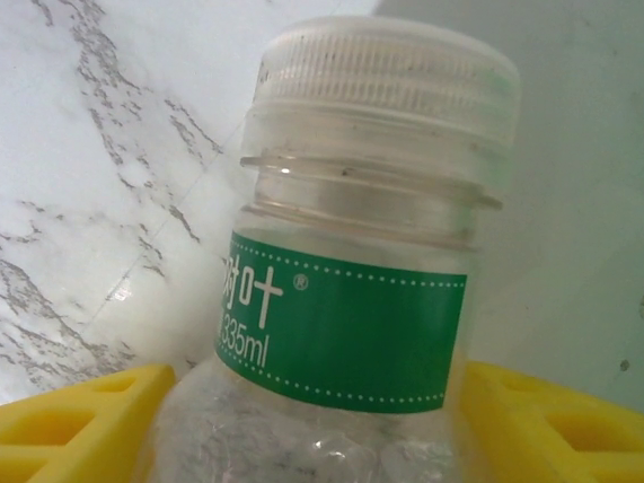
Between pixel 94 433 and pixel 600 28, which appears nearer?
pixel 94 433

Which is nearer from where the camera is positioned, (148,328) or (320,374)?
(320,374)

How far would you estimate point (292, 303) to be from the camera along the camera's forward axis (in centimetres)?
6.2

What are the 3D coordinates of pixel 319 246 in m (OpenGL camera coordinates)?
(0.000, -0.001, -0.060)

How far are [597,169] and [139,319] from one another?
104 mm

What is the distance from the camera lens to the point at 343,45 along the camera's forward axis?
0.209 feet

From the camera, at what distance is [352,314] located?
2.38 inches

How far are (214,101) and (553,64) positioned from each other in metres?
0.068

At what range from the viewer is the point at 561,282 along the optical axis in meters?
0.100

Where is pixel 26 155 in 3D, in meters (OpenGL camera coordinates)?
(-0.061, 0.018, -0.089)

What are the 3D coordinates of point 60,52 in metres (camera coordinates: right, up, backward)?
(-0.051, 0.037, -0.085)

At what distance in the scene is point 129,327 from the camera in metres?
0.097

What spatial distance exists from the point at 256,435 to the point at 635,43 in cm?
10.2

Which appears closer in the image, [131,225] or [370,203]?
[370,203]

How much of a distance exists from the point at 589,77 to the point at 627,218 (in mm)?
31

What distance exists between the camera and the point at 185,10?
0.277 feet

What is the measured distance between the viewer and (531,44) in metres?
0.089

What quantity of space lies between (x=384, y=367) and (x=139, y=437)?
4.4 cm

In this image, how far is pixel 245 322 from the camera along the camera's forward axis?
0.066 m

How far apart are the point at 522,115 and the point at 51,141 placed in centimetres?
9.7

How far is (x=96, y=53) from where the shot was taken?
0.280 ft
